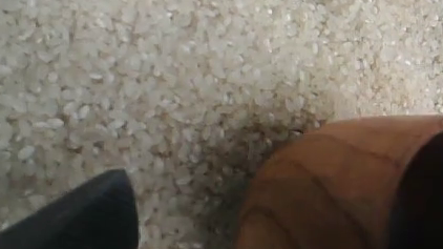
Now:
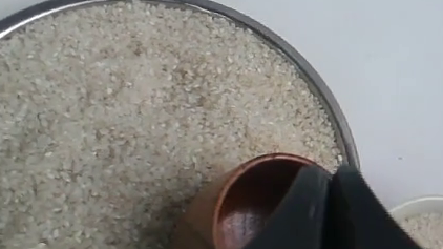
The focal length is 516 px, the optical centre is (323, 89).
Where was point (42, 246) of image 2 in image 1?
[58, 124]
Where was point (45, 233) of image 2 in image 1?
[69, 107]
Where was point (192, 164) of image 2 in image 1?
[297, 81]
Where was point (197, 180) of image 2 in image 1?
[297, 105]
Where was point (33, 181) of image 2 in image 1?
[72, 20]
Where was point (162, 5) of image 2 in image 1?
out of view
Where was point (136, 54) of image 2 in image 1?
out of view
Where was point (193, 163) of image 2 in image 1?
[298, 80]
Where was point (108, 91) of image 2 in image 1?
out of view
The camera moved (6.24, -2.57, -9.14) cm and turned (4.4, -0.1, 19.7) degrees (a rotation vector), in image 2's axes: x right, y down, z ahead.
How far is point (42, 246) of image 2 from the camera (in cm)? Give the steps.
Same point in image 1: (58, 124)
Lens distortion: small
Without the rotation = (58, 124) rotated by (-4.4, 0.1, -19.7) degrees = (90, 252)
Parallax in x = 90 − 42 = 48 px
Pixels from centre = 90 − 323 = -233 px
Depth = (focal length × move right − pixels from centre × move ahead) / parallax = (516 × 6.24 − (-233) × (-9.14)) / 48 = (3219.84 − 2129.62) / 48 = 1090.22 / 48 = 22.7 cm
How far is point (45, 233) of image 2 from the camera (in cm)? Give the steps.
Same point in image 1: (69, 107)
Lens distortion: small
Without the rotation = (69, 107) rotated by (-4.4, 0.1, -19.7) degrees = (95, 232)
Parallax in x = 95 − 45 = 50 px
Pixels from centre = 95 − 323 = -228 px
Depth = (focal length × move right − pixels from centre × move ahead) / parallax = (516 × 6.24 − (-228) × (-9.14)) / 50 = (3219.84 − 2083.92) / 50 = 1135.92 / 50 = 22.7 cm
